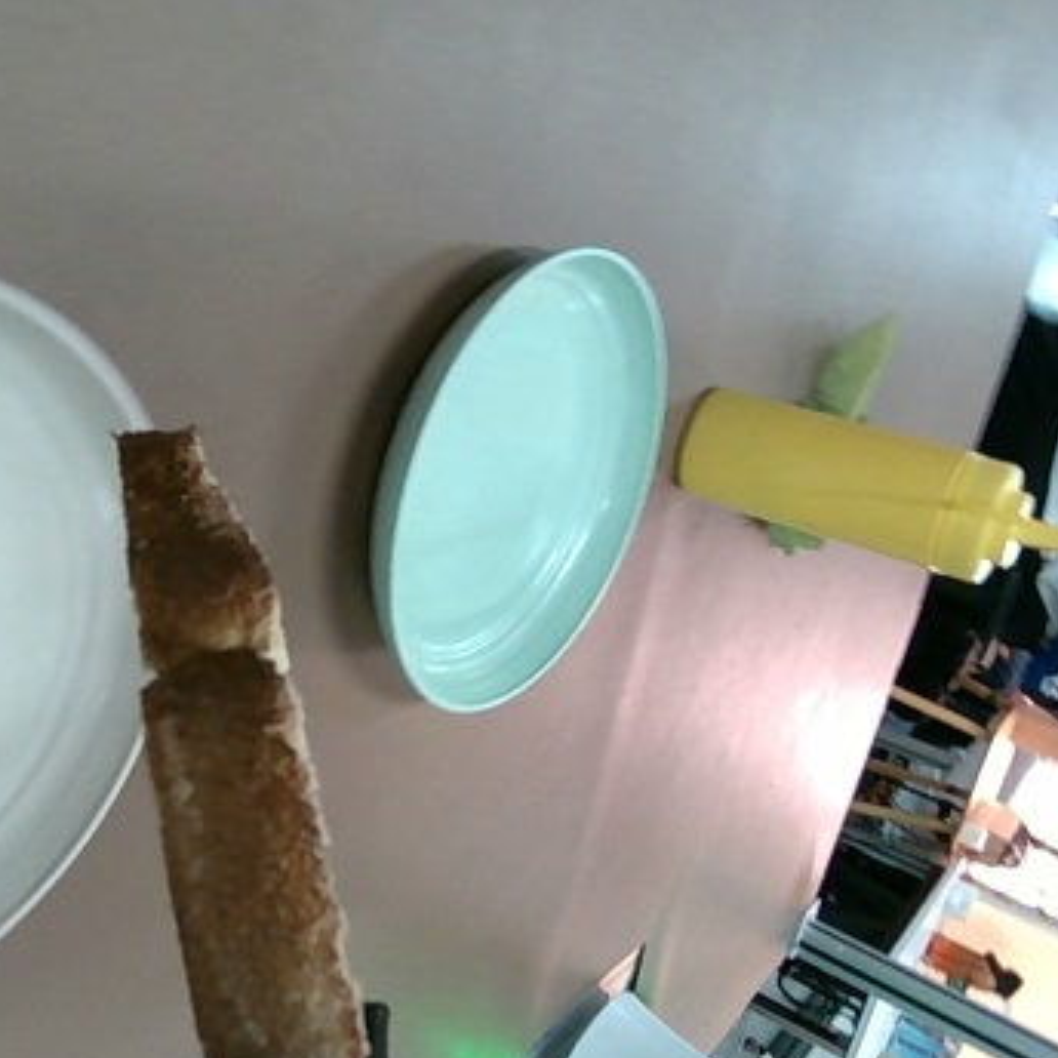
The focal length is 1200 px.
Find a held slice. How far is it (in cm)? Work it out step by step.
Pixel: (238, 825)
Edge pixels: (155, 797), (312, 766)
Size in the image = √((312 - 155)² + (797 - 766)²) = 160 px
True size ≈ 1.6 cm
Distance from the camera = focal length · true size / size in the image = 1200 · 1.6 / 160 = 12.0 cm
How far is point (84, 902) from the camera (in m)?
0.41
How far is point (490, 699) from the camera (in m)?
0.54
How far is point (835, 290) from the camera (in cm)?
78.4
